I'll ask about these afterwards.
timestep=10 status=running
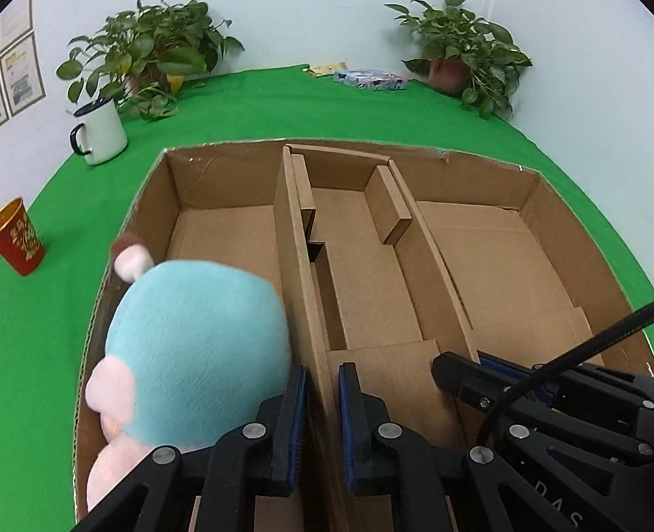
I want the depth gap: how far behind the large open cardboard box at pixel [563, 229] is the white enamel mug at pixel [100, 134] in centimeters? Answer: 8.6 cm
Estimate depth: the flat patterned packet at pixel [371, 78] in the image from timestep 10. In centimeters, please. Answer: 69.3 cm
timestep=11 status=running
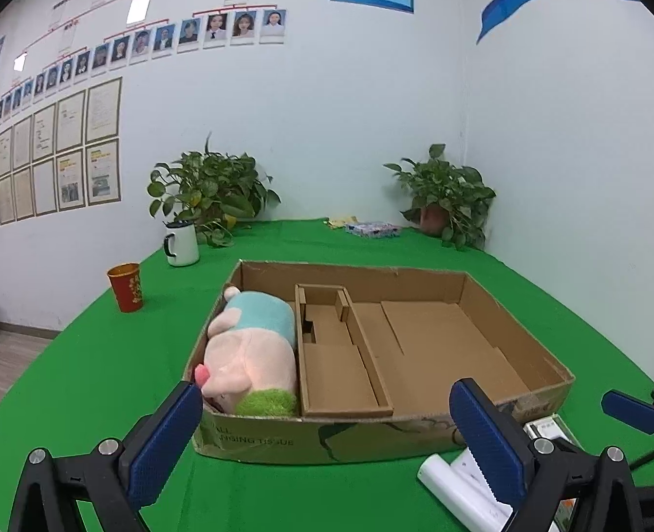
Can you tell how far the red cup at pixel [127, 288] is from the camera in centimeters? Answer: 48.4 cm
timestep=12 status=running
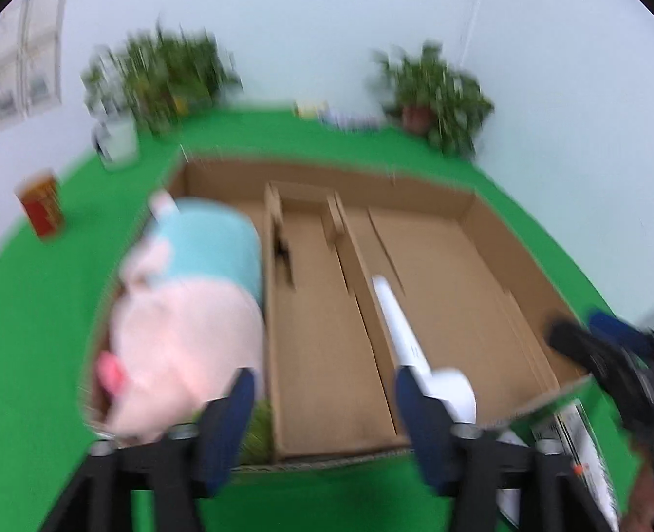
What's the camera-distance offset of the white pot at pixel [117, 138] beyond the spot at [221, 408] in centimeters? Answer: 37.8 cm
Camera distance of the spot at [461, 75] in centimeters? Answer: 85.9 cm
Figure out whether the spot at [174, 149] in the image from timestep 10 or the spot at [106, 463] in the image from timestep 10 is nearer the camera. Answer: the spot at [106, 463] in the image from timestep 10
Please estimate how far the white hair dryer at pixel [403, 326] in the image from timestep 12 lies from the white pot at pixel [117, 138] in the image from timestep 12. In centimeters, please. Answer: 61.9 cm
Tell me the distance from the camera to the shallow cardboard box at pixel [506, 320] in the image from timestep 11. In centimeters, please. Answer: 42.1 cm
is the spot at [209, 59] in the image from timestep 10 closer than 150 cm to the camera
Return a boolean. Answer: true
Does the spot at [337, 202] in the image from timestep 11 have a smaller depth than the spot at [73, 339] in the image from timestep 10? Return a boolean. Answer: false
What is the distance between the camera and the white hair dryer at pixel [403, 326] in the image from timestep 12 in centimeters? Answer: 24.3 cm
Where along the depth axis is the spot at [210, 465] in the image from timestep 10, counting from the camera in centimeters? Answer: 5.6 cm
